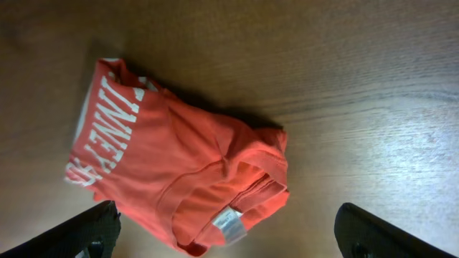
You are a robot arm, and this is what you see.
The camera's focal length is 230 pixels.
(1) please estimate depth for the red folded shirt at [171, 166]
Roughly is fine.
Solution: about 24 centimetres
